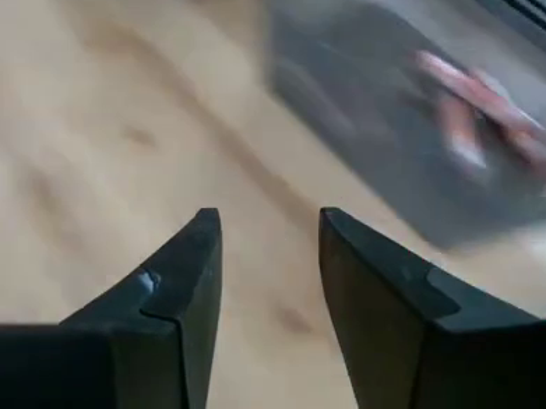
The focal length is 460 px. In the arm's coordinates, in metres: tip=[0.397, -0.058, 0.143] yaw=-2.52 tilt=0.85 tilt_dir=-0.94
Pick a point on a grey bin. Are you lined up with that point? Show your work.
Grey bin: at (436, 131)
Where the gripper would land if it went straight down: (257, 324)
Offset right in the picture ≈ 0.117 m
Offset up in the picture ≈ 0.117 m
Picture right, in the arm's axes = (cos(yaw), sin(yaw)) = (cos(-2.52), sin(-2.52)) = (-0.813, -0.582)
Picture up, in the arm's axes = (-sin(yaw), cos(yaw)) = (0.582, -0.813)
Move = offset right × picture right + offset up × picture up = 0.117 × (-0.813, -0.582) + 0.117 × (0.582, -0.813) = (-0.027, -0.163) m
Goal = tip + move = (0.397, -0.058) + (-0.027, -0.163) = (0.370, -0.221) m
Length of the move = √((-0.027)² + (-0.163)²) = 0.165 m
Lined up (within 0.02 m)? 0.165 ≥ 0.02, so no
